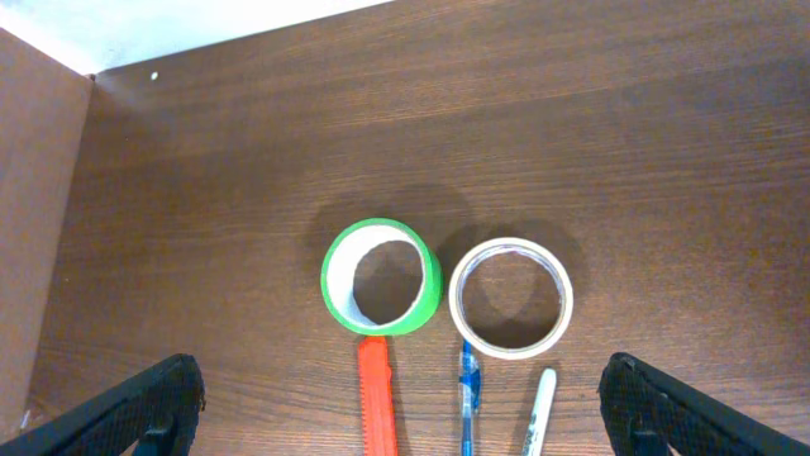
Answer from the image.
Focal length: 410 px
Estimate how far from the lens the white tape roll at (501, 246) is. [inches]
About 12.9 in from the camera.
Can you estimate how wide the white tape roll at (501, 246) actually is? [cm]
Around 9.0 cm, I'd say.
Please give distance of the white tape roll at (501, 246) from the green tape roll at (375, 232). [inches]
My estimate is 4.1 in.
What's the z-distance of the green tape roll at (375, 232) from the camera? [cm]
Approximately 34.5 cm.
